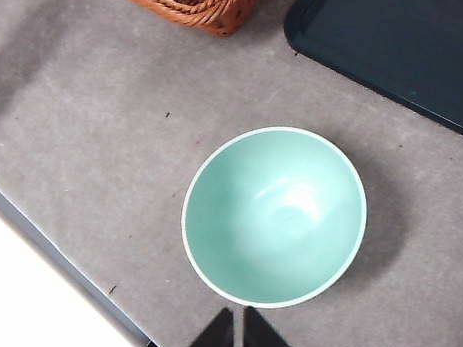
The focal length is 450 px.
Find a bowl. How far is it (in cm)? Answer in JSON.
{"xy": [275, 216], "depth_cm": 32.8}
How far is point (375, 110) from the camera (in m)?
0.341
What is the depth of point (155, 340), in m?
0.345
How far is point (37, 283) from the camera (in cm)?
39.4
